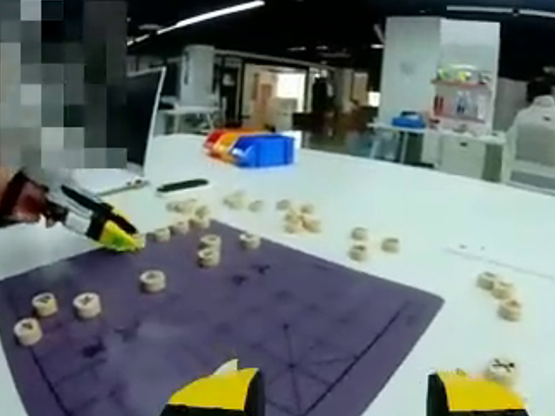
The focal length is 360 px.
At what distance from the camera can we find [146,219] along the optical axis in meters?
0.57

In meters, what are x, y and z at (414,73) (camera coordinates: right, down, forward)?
(1.872, -1.918, 4.569)

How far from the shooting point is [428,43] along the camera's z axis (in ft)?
14.35

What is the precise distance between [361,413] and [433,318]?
0.469 feet

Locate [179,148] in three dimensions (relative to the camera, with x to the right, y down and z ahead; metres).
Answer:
(-0.383, -0.224, 1.353)

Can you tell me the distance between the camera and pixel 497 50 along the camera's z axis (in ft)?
10.51

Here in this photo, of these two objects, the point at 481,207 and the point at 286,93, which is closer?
the point at 481,207

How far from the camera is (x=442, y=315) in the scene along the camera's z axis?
315 millimetres

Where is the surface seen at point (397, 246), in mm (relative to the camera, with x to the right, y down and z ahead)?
(161, 53, 468)

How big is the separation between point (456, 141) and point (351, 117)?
2399mm

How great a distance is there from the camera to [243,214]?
614 mm

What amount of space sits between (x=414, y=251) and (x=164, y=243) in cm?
34.3

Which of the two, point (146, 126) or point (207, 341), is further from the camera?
point (146, 126)

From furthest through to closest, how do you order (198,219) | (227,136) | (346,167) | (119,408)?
(227,136) → (346,167) → (198,219) → (119,408)

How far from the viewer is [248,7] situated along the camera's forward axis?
15.635 feet

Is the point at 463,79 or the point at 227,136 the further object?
the point at 463,79

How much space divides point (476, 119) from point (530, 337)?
376.3cm

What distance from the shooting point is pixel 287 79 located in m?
5.23

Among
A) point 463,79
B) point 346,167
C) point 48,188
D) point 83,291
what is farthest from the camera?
point 463,79

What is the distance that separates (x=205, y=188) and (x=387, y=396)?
614 mm

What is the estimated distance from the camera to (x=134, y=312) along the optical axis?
0.32m

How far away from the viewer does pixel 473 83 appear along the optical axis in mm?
3367

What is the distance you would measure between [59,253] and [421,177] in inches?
34.42
